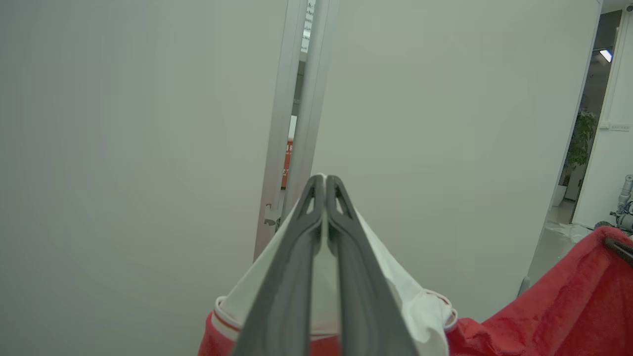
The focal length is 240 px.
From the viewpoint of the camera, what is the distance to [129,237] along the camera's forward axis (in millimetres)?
325

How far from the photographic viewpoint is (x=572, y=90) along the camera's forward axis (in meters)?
0.760

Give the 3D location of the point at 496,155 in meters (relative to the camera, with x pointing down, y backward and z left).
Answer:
(-0.040, -0.643, -0.487)

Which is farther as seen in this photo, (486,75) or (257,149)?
(486,75)

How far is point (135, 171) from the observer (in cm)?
31.4

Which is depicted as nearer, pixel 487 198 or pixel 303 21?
pixel 303 21

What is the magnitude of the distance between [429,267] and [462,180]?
0.236 meters

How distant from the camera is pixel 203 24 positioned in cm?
31.4

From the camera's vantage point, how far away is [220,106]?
1.124 ft

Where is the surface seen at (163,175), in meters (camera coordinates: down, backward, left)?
(0.007, -0.329, 0.210)

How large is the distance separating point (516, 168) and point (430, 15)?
528 mm

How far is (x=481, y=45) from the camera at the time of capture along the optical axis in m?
0.539

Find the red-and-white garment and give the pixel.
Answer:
[559, 307]

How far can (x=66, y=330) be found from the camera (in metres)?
0.311

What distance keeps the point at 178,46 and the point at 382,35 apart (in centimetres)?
33.1

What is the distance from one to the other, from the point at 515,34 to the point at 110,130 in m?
0.857

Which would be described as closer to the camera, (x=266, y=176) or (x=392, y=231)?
(x=266, y=176)

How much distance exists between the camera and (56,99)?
10.43 inches
